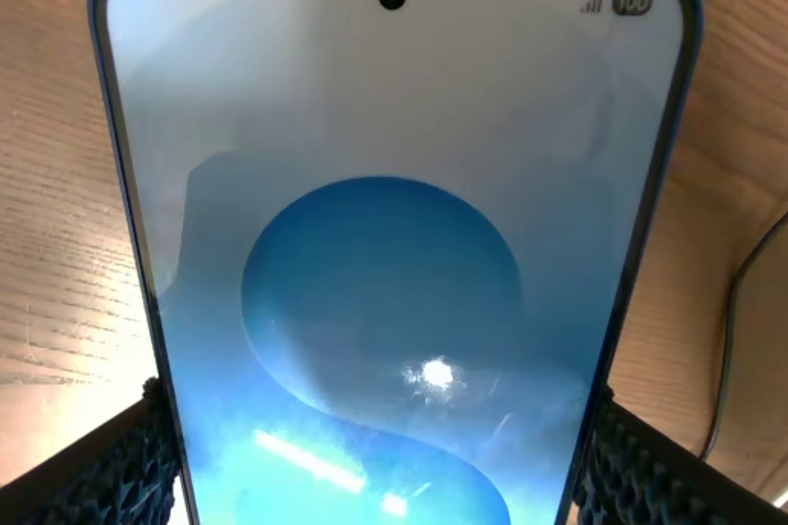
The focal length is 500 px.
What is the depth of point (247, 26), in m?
0.064
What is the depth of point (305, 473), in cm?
9.1
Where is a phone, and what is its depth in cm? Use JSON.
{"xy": [394, 135], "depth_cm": 6.9}
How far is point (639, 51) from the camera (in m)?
0.064
